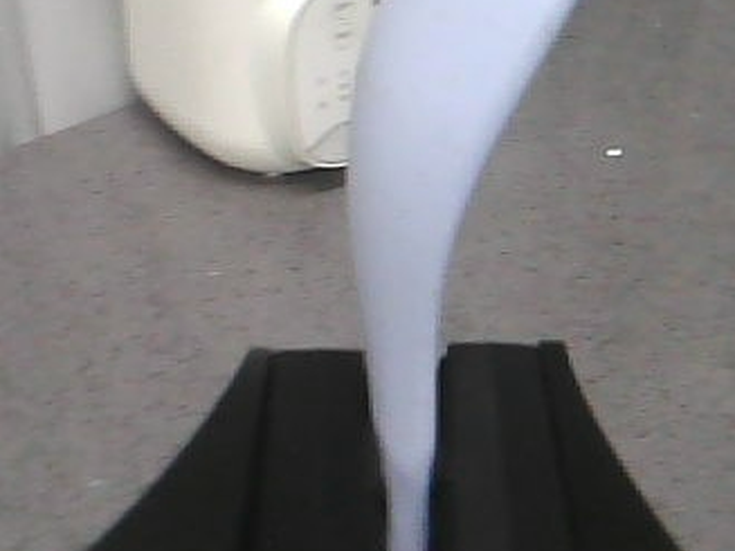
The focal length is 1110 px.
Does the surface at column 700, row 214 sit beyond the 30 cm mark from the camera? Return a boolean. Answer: true
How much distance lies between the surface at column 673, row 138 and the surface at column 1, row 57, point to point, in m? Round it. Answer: It's about 0.45 m.
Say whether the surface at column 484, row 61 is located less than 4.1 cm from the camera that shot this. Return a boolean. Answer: false
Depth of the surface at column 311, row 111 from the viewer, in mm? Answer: Depth: 649 mm.
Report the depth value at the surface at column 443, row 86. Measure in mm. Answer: The surface at column 443, row 86 sits about 103 mm away.
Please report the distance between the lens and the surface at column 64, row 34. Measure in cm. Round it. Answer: Its depth is about 73 cm.
